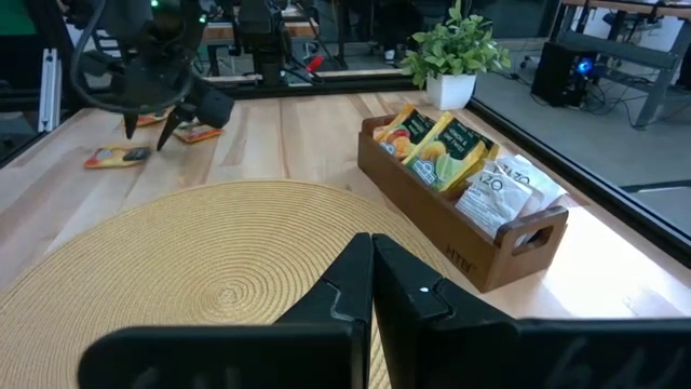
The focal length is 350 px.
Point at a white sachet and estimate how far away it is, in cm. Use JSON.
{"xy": [499, 193], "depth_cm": 29.4}
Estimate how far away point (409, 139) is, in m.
0.41
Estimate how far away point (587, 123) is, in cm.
294.8
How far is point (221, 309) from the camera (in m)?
0.27
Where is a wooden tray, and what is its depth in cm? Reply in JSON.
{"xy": [507, 251], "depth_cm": 27.2}
